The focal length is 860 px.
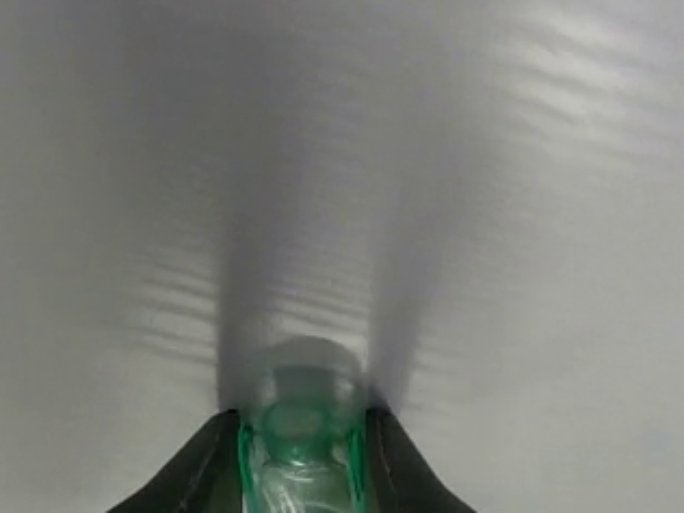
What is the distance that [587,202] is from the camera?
0.113 metres

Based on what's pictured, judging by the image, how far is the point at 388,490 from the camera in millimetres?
102

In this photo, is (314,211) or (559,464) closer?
(314,211)

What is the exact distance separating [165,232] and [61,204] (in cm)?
1.5

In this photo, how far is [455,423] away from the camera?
147 millimetres

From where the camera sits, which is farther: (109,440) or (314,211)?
(109,440)

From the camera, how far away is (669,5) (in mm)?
94

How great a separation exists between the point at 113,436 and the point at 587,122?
10.0 centimetres

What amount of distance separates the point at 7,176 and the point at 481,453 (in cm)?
9.2

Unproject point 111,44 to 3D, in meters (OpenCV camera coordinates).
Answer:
(-0.027, -0.025, 0.101)

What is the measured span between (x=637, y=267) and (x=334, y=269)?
43 millimetres

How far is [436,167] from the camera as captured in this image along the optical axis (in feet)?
0.363

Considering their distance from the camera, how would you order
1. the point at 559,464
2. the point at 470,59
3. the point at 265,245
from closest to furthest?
1. the point at 470,59
2. the point at 265,245
3. the point at 559,464

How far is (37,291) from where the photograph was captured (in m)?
0.130

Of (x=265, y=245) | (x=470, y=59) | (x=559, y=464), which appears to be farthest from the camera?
(x=559, y=464)

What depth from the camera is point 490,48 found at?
0.325 ft

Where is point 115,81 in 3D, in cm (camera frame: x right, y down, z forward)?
(-2.7, -2.1, 10.4)

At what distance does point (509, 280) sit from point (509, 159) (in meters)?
0.021

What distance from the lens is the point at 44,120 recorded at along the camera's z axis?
0.356ft

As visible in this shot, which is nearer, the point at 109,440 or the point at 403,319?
the point at 403,319

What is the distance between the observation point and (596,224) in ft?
0.379

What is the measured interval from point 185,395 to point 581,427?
0.068 metres

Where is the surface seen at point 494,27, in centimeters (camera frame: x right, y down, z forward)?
(1.7, -2.5, 9.7)
